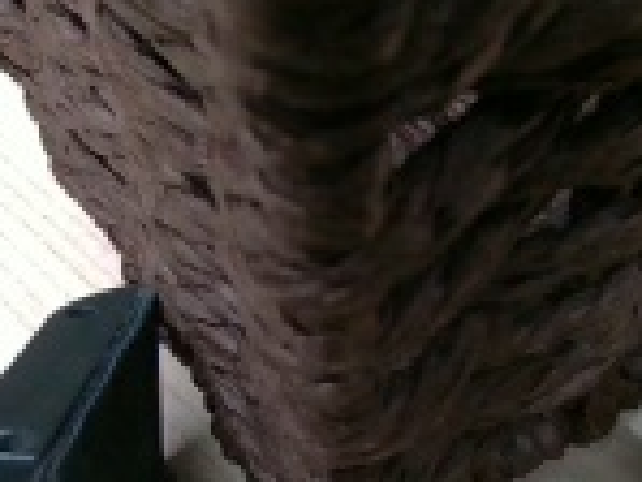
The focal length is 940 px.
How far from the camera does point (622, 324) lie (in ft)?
0.265

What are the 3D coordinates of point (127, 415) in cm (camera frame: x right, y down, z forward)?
(-1.6, 1.5, 7.8)

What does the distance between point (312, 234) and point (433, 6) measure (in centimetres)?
1.4

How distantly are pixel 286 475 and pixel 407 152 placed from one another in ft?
0.119

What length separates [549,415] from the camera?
0.287ft

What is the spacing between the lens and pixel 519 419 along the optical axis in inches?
3.25

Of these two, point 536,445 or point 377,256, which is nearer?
point 377,256

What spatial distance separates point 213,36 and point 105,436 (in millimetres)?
39

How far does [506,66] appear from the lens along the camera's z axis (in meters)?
0.049

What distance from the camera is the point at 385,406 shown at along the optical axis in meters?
0.065

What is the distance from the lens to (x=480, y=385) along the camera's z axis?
0.073m

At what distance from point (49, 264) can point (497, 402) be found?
2.67 inches

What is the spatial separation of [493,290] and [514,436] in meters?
0.027

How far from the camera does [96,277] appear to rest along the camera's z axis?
0.381 ft

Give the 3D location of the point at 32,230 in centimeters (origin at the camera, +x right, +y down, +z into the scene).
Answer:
(-3.8, -0.1, 12.5)

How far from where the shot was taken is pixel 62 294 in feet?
0.387

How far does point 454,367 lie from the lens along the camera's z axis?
6.7 cm

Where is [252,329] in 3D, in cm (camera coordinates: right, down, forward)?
(-0.5, 0.6, 6.3)

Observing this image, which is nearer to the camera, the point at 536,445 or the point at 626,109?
the point at 626,109
